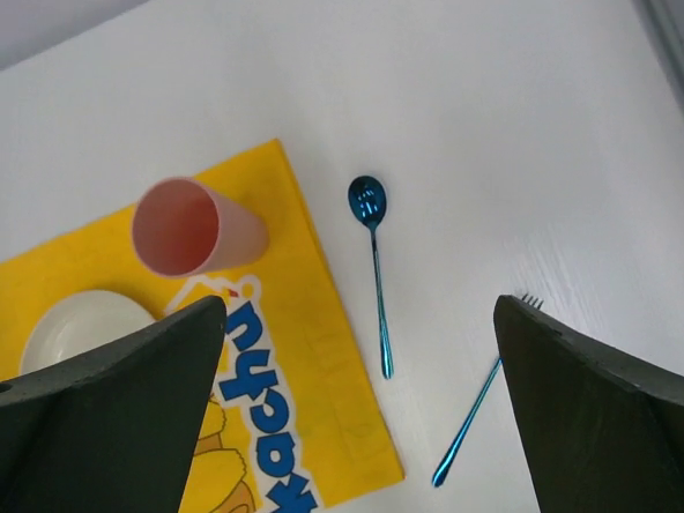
From where the picture was taken, the blue spoon seen at x=367, y=201 is about 457 millimetres away.
The side-to-side move that centers the gripper on the blue spoon seen at x=367, y=201 is 3 millimetres to the right.
The arm's lateral step to align the jaws with the blue fork is 75 millimetres to the right.
